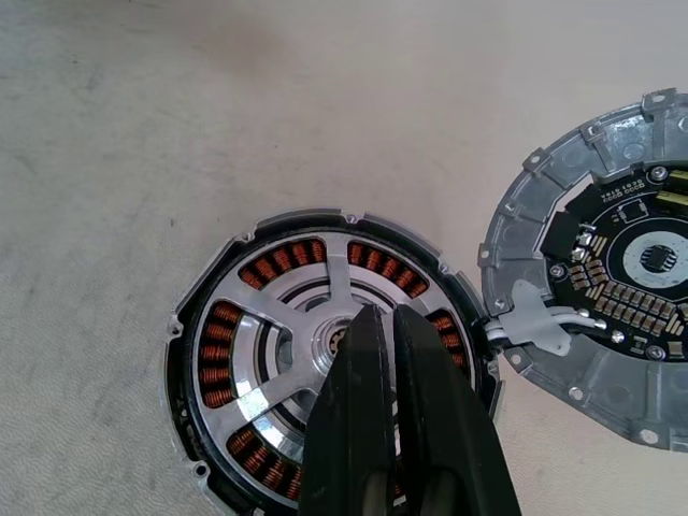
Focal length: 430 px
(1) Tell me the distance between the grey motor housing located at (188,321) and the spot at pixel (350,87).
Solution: 6.5 inches.
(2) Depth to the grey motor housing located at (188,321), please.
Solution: 4.3 inches.
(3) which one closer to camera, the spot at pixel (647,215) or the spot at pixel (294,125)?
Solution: The spot at pixel (647,215).
